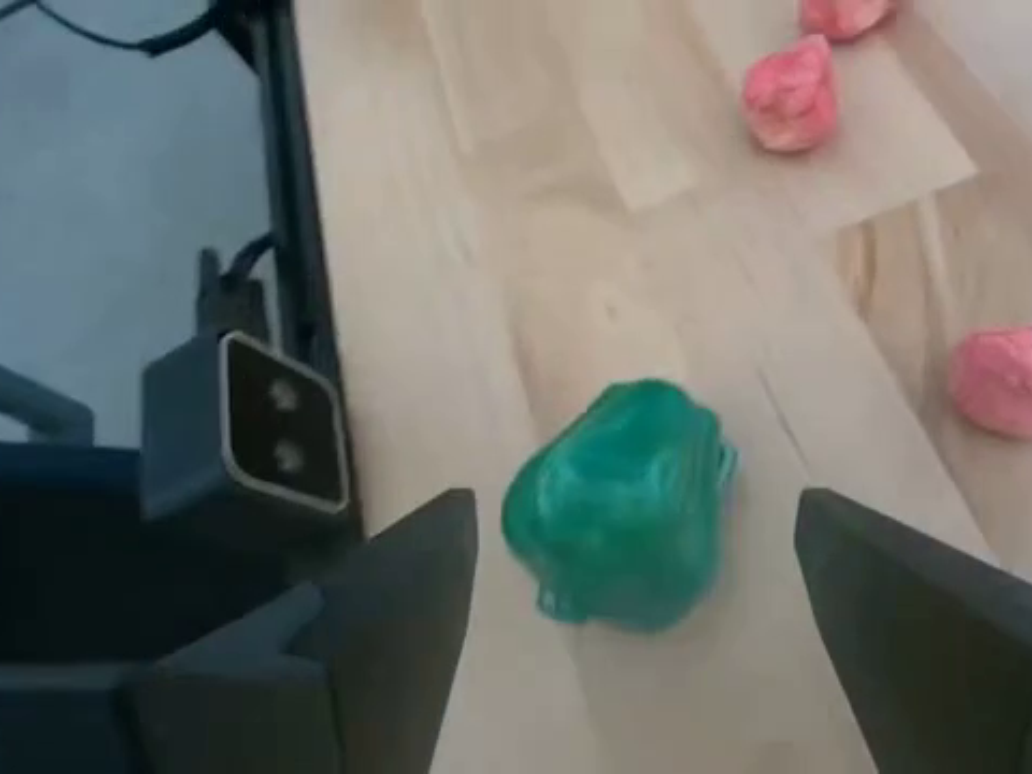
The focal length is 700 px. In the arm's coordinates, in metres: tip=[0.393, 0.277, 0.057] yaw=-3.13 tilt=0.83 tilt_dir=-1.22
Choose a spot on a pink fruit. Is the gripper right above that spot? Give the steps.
Pink fruit: at (1024, 368)
Where the gripper would land: (689, 544)
Gap right in the image: about 0.069 m
Gap up in the image: about 0.036 m
Image right, in the arm's axes = (cos(yaw), sin(yaw)) = (cos(-3.13), sin(-3.13)) = (-1.000, -0.012)
Image up, in the arm's axes = (-sin(yaw), cos(yaw)) = (0.012, -1.000)
Move = gap right * image right + gap up * image up = 0.069 * (-1.000, -0.012) + 0.036 * (0.012, -1.000) = (-0.069, -0.037) m
Target = tip + move = (0.393, 0.277) + (-0.069, -0.037) = (0.324, 0.240) m
Length of the move = sqrt((-0.069)^2 + (-0.037)^2) = 0.078 m
Lined up (within 0.02 m)? 0.078 >= 0.02, so no
